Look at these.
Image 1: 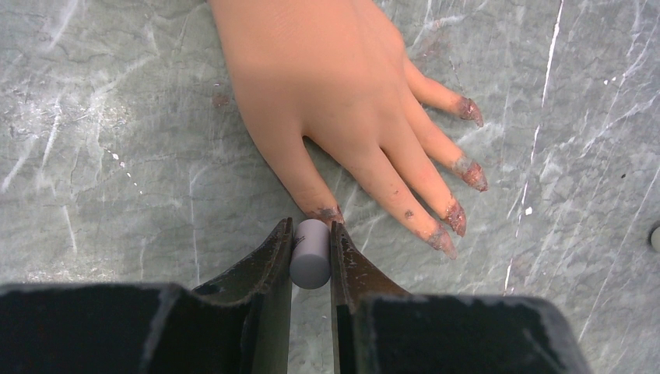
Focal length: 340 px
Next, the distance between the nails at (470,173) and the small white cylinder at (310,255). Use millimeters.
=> It's about 122 mm.
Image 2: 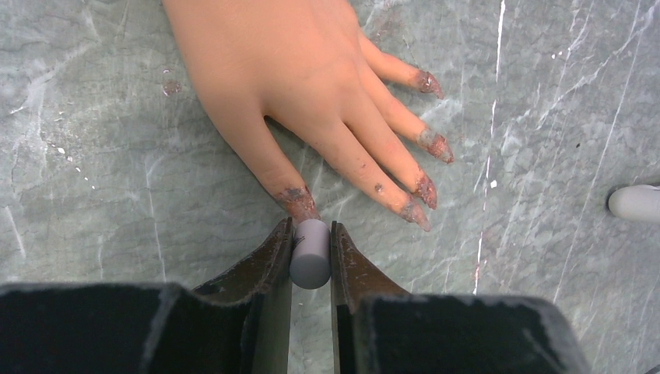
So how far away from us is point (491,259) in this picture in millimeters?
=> Looks like 265 mm.
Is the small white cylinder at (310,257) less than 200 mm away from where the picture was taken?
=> Yes.
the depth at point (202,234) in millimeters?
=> Depth: 160 mm.
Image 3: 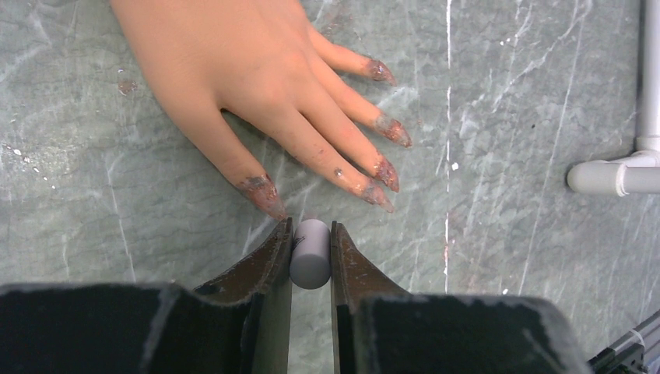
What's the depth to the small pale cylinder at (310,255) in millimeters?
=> Approximately 118 mm.
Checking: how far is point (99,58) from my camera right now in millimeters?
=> Roughly 145 mm from the viewpoint.
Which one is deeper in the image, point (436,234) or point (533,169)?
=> My answer is point (533,169).
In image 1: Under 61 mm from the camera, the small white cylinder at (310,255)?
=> No.
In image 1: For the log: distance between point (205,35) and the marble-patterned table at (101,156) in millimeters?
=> Looks like 67 mm.
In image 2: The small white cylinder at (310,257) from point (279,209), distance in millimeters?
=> roughly 63 mm
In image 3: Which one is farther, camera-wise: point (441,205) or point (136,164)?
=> Point (441,205), it's more distant.
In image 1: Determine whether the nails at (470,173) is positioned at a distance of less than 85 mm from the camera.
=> No.
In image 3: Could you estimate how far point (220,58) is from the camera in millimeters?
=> Roughly 138 mm.
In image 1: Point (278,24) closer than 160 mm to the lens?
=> Yes.
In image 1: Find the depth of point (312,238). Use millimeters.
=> 130 mm or so.
